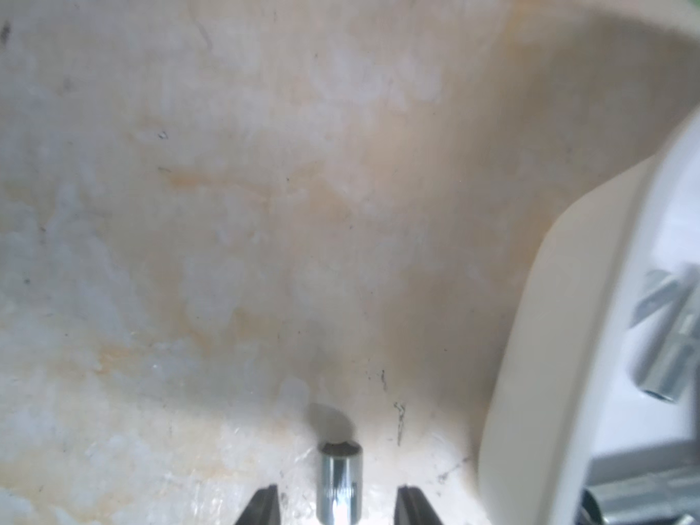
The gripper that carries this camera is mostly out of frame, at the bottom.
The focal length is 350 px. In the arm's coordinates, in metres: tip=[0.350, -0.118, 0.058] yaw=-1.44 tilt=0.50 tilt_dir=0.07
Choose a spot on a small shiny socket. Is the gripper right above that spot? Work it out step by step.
Small shiny socket: pixel (340, 491)
Going straight down, the gripper lands at: (342, 459)
Offset right in the image: about 0.000 m
Offset up in the image: about -0.011 m
Image right, in the arm's axes = (cos(yaw), sin(yaw)) = (cos(-1.44), sin(-1.44)) = (0.130, -0.991)
Image up, in the arm's axes = (-sin(yaw), cos(yaw)) = (0.991, 0.130)
Move = offset right * image right + offset up * image up = 0.000 * (0.130, -0.991) + (-0.011) * (0.991, 0.130) = (-0.011, -0.001) m
Goal = tip + move = (0.350, -0.118) + (-0.011, -0.001) = (0.339, -0.119) m
Length of the move = sqrt((-0.011)^2 + (-0.001)^2) = 0.011 m
Lined up (within 0.02 m)? 0.011 < 0.02, so yes
